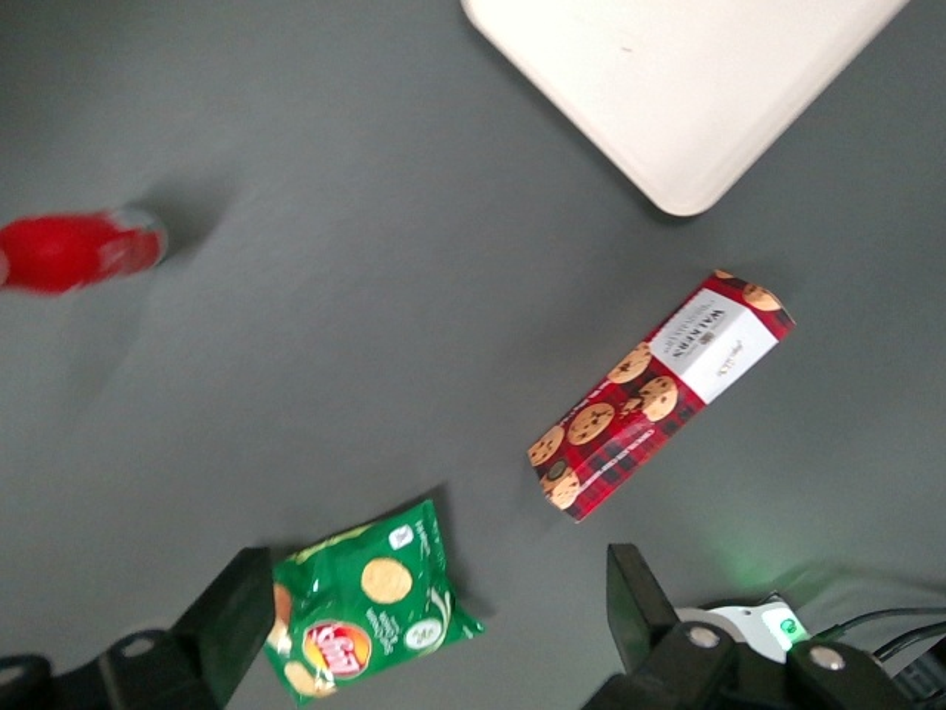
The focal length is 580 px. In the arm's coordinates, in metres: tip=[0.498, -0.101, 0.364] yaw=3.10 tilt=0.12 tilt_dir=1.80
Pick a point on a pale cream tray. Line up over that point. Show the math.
Pale cream tray: at (679, 74)
Where the gripper would land: (447, 308)
Error right in the picture ≈ 0.191 m
Error up in the picture ≈ 0.188 m
Picture right, in the arm's axes = (cos(yaw), sin(yaw)) = (cos(3.10), sin(3.10)) = (-0.999, 0.042)
Picture up, in the arm's axes = (-sin(yaw), cos(yaw)) = (-0.042, -0.999)
Move = error right * picture right + error up * picture up = 0.191 * (-0.999, 0.042) + 0.188 * (-0.042, -0.999) = (-0.199, -0.180) m
Target = tip + move = (0.498, -0.101) + (-0.199, -0.180) = (0.299, -0.281) m
Distance to move = sqrt((-0.199)^2 + (-0.180)^2) = 0.268 m
Already lined up (within 0.02 m)? 0.268 >= 0.02, so no
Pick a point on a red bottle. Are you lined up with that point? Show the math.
Red bottle: at (74, 250)
Where the gripper would land: (447, 308)
Error right in the picture ≈ -0.218 m
Error up in the picture ≈ 0.068 m
Picture right, in the arm's axes = (cos(yaw), sin(yaw)) = (cos(3.10), sin(3.10)) = (-0.999, 0.042)
Picture up, in the arm's axes = (-sin(yaw), cos(yaw)) = (-0.042, -0.999)
Move = error right * picture right + error up * picture up = -0.218 * (-0.999, 0.042) + 0.068 * (-0.042, -0.999) = (0.215, -0.077) m
Target = tip + move = (0.498, -0.101) + (0.215, -0.077) = (0.713, -0.178) m
Distance to move = sqrt(0.215^2 + (-0.077)^2) = 0.228 m
Lined up (within 0.02 m)? 0.228 >= 0.02, so no
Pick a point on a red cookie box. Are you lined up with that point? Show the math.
Red cookie box: at (658, 392)
Where the gripper would land: (447, 308)
Error right in the picture ≈ 0.166 m
Error up in the picture ≈ -0.055 m
Picture right, in the arm's axes = (cos(yaw), sin(yaw)) = (cos(3.10), sin(3.10)) = (-0.999, 0.042)
Picture up, in the arm's axes = (-sin(yaw), cos(yaw)) = (-0.042, -0.999)
Move = error right * picture right + error up * picture up = 0.166 * (-0.999, 0.042) + (-0.055) * (-0.042, -0.999) = (-0.164, 0.062) m
Target = tip + move = (0.498, -0.101) + (-0.164, 0.062) = (0.334, -0.039) m
Distance to move = sqrt((-0.164)^2 + 0.062^2) = 0.175 m
Lined up (within 0.02 m)? 0.175 >= 0.02, so no
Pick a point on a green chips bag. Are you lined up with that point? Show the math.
Green chips bag: at (362, 614)
Where the gripper would land: (447, 308)
Error right in the picture ≈ -0.081 m
Error up in the picture ≈ -0.262 m
Picture right, in the arm's axes = (cos(yaw), sin(yaw)) = (cos(3.10), sin(3.10)) = (-0.999, 0.042)
Picture up, in the arm's axes = (-sin(yaw), cos(yaw)) = (-0.042, -0.999)
Move = error right * picture right + error up * picture up = -0.081 * (-0.999, 0.042) + (-0.262) * (-0.042, -0.999) = (0.092, 0.258) m
Target = tip + move = (0.498, -0.101) + (0.092, 0.258) = (0.590, 0.157) m
Distance to move = sqrt(0.092^2 + 0.258^2) = 0.274 m
Lined up (within 0.02 m)? 0.274 >= 0.02, so no
